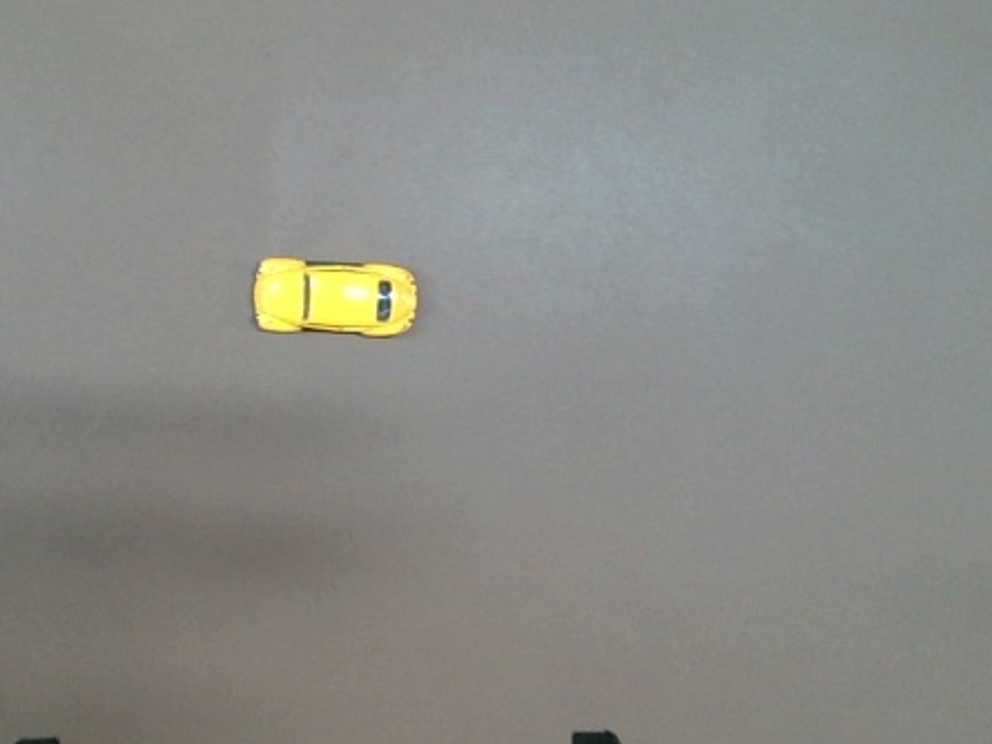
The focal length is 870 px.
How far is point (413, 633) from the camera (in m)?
0.610
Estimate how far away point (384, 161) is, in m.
0.559
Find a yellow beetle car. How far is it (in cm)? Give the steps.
Position in the image: (299, 295)
Edge pixels: (254, 293), (415, 301)
Size in pixels = √((415 - 254)² + (301 - 293)²) = 161 px
Actual size ≈ 10.1 cm
Depth = focal length · actual size / size in pixels = 870 · 10.1 / 161 = 54.6 cm
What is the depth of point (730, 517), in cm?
58.7
